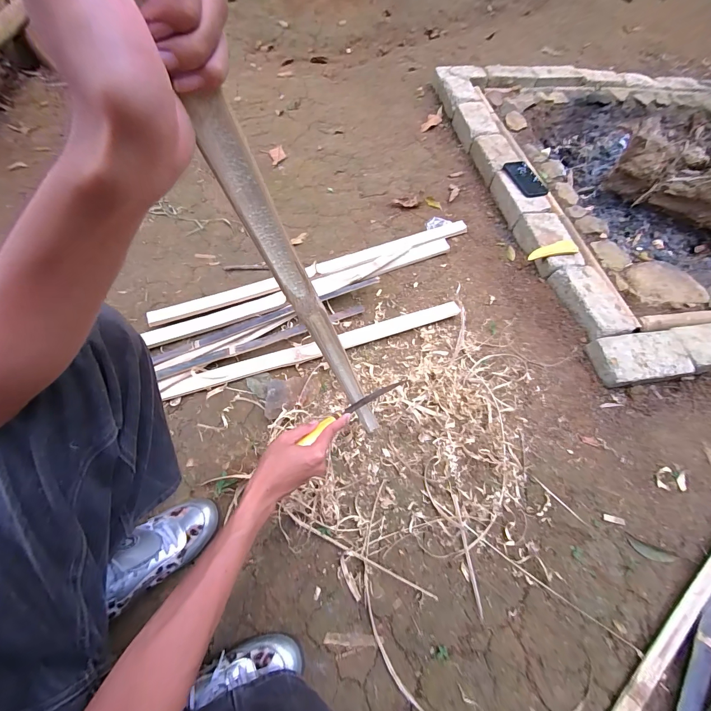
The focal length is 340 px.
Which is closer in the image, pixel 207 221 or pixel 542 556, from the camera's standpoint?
pixel 542 556

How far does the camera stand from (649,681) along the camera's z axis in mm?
496

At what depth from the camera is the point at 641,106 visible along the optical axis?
1430mm

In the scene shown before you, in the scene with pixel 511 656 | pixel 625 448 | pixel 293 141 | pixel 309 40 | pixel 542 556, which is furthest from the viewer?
pixel 309 40

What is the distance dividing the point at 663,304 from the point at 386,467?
2.728ft

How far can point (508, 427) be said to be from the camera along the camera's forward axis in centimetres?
68.3

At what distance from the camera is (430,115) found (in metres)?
1.345

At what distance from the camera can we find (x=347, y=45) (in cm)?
176.6

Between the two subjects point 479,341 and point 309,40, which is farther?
point 309,40

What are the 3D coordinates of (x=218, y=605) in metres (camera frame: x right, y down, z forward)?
(-0.141, 0.257, 0.344)

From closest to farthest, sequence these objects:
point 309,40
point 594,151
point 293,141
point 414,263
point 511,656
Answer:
point 511,656 < point 414,263 < point 293,141 < point 594,151 < point 309,40

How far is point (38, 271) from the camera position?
7.40 inches

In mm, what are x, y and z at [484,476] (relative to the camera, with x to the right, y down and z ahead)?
(248, 232, 644)

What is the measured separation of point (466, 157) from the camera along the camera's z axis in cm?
122.2

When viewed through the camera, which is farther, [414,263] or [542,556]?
[414,263]

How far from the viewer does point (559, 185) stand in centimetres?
109.2

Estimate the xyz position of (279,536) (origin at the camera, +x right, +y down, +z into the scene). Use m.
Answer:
(-0.134, 0.319, 0.590)

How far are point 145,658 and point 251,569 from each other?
0.284m

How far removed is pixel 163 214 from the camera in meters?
1.030

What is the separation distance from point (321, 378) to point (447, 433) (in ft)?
0.943

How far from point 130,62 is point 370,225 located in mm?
953

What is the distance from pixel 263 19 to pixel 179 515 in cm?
236.0

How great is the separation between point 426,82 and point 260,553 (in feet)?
6.218
